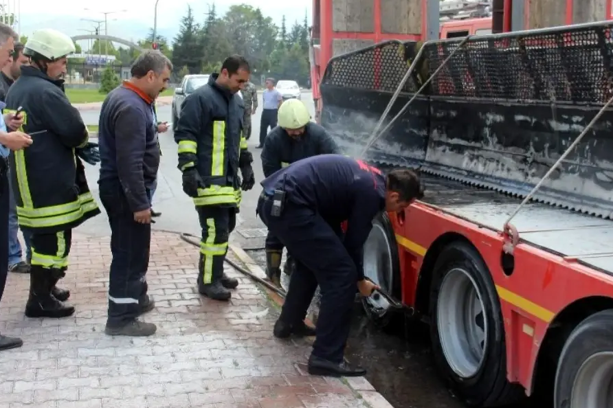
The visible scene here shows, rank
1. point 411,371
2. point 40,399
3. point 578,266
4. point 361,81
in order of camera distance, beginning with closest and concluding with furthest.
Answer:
1. point 578,266
2. point 40,399
3. point 411,371
4. point 361,81

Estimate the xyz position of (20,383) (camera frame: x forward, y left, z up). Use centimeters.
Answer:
(394, 150, -95)

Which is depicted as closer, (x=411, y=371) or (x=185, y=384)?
(x=185, y=384)

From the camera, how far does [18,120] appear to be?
14.6 ft

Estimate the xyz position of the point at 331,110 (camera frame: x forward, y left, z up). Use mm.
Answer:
(7067, -240, 895)

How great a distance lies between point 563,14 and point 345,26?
2.03 metres

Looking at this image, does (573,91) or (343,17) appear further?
(343,17)

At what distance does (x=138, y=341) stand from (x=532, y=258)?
8.31ft

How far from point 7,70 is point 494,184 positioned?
13.0 feet

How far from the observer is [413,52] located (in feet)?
18.4

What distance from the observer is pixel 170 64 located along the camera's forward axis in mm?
4994

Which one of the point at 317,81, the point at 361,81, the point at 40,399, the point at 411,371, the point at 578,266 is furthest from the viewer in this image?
the point at 317,81

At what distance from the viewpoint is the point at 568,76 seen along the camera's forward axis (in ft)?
14.0

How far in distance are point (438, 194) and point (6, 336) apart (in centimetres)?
286

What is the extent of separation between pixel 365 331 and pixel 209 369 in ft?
5.18

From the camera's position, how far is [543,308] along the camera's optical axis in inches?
125

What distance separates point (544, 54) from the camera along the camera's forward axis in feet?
14.3

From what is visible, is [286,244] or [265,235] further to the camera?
[265,235]

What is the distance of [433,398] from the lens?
4328mm

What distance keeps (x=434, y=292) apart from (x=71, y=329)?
2335mm

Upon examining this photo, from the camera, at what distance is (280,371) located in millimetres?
4247

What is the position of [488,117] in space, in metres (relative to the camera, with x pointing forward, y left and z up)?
(5.21, -1.28, 0.61)

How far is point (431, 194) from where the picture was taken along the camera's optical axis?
501 centimetres
